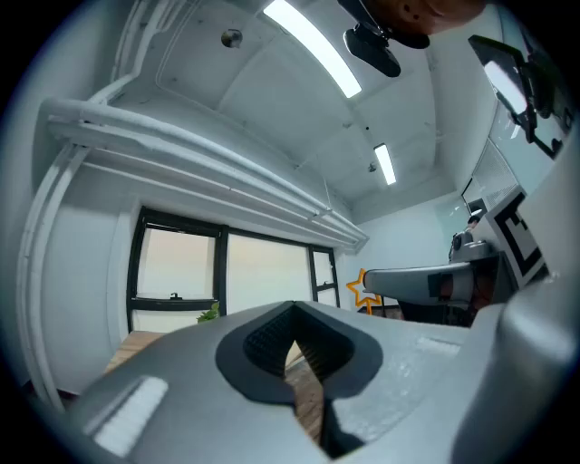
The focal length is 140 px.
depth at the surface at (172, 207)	1.0 m
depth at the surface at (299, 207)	1.6 m
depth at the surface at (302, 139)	1.9 m
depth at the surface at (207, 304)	1.1 m
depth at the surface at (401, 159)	2.3 m
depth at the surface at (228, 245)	1.5 m
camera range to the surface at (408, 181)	2.8 m
